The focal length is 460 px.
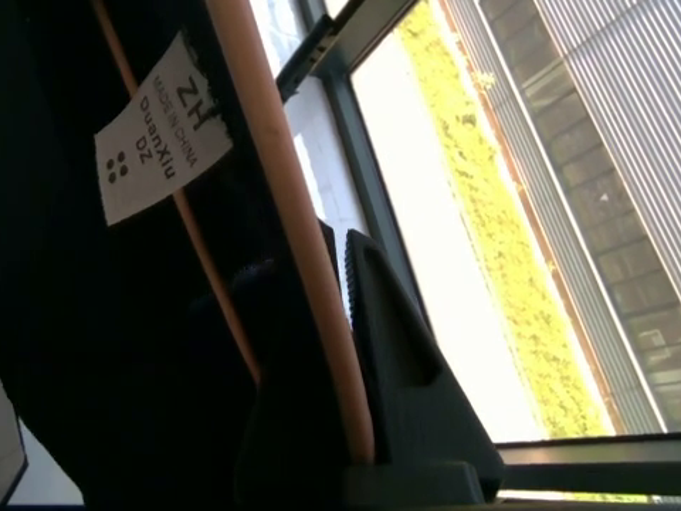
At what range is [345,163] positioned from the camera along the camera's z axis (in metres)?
1.207

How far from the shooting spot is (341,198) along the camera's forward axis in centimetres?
118.7

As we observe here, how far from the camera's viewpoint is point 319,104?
4.072 ft

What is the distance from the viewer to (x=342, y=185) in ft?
3.887

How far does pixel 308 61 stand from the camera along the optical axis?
3.750 ft
